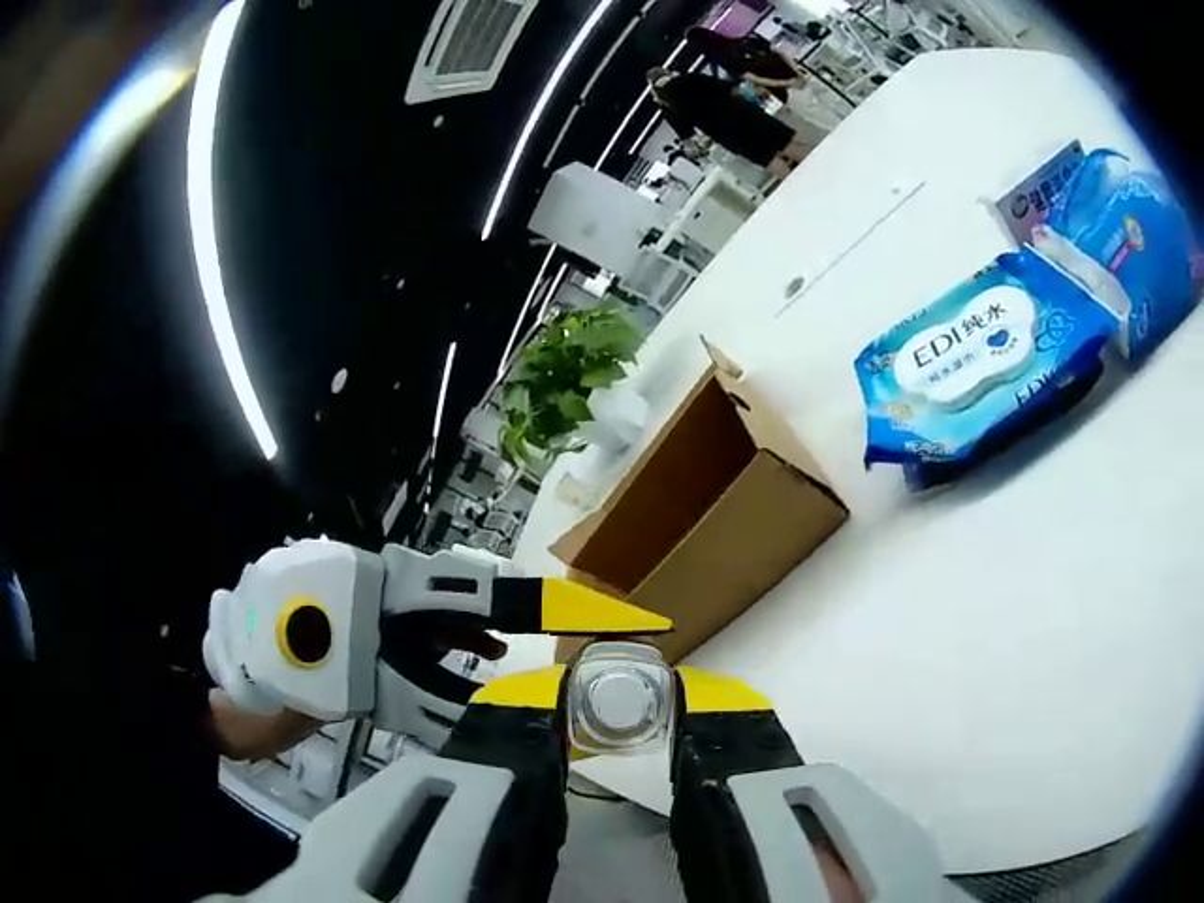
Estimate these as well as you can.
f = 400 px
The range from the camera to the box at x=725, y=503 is 236 millimetres.
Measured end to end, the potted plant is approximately 368 millimetres.
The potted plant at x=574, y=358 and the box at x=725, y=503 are 575 millimetres apart.
